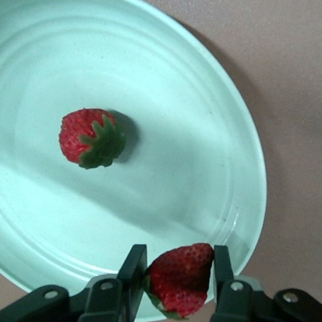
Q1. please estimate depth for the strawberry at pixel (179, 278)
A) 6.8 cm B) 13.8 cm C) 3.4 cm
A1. B

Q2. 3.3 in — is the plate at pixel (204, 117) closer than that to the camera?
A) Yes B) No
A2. B

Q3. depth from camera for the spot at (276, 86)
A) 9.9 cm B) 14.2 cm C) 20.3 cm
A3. B

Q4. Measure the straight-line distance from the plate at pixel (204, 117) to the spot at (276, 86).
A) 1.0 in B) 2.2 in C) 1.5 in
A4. C

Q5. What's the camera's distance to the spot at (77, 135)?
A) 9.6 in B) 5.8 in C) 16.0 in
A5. B

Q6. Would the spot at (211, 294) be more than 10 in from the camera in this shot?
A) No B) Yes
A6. A

